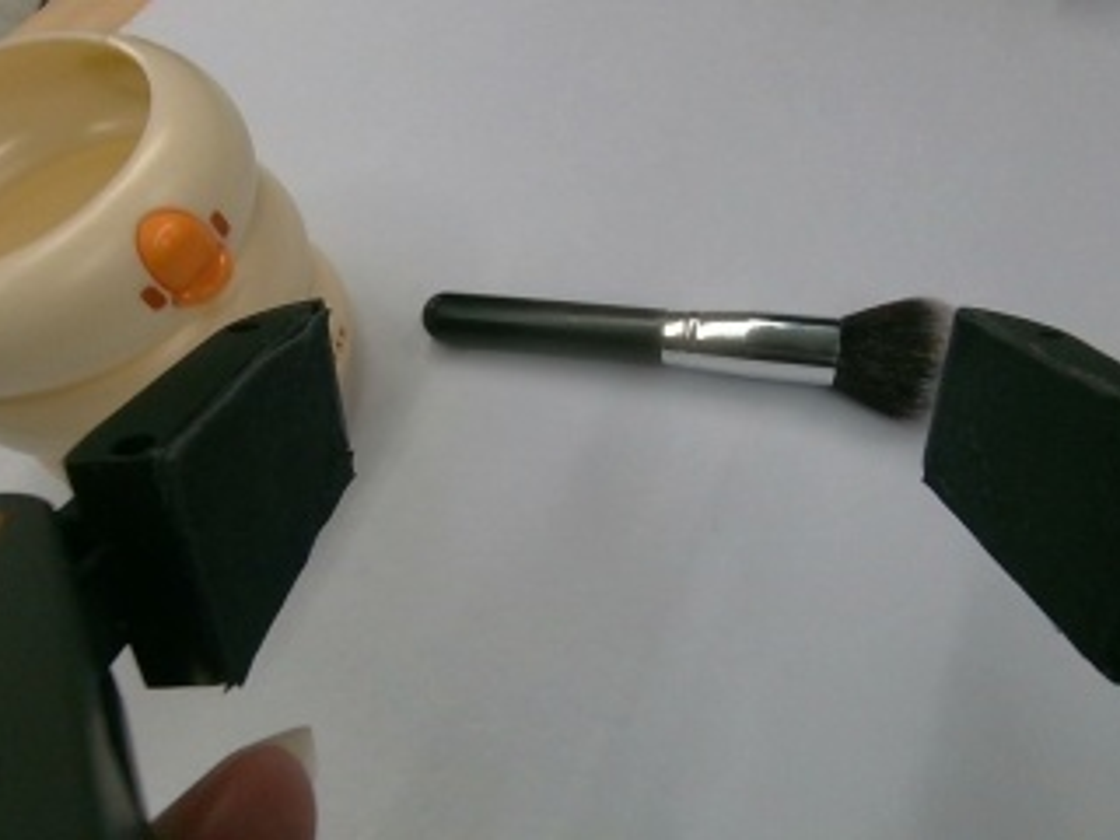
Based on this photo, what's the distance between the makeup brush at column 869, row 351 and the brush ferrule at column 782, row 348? 2.4 cm.
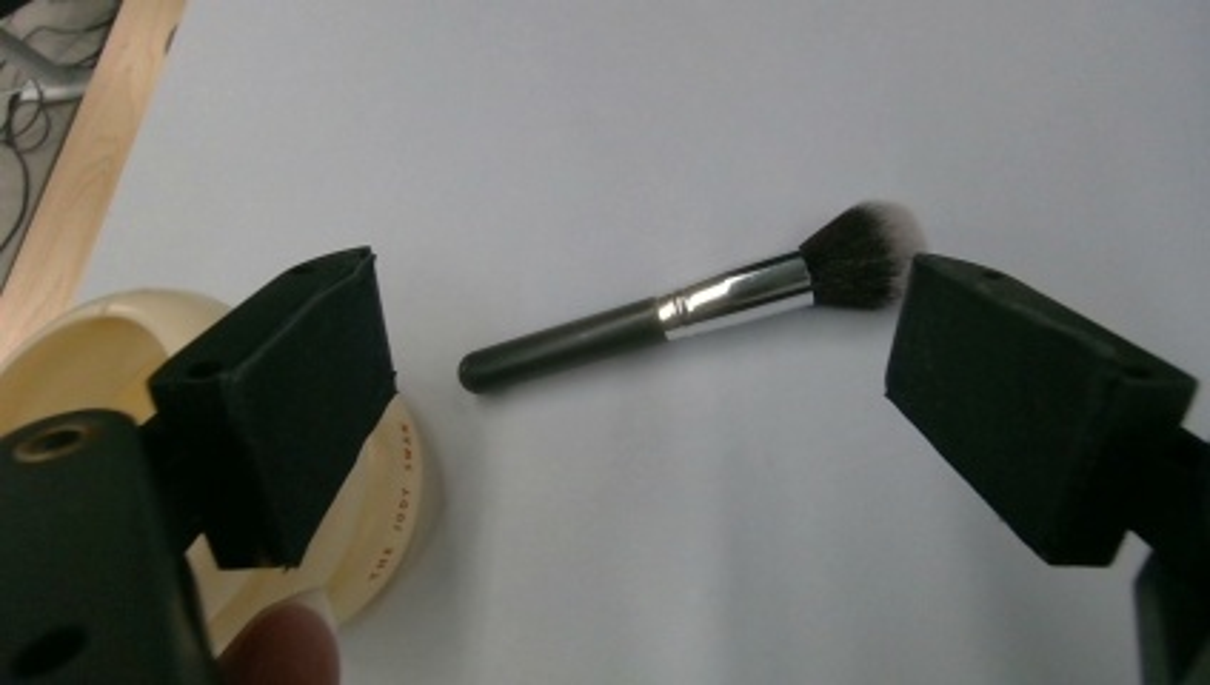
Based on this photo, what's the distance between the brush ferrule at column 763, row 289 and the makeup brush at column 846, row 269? 2.6 cm.
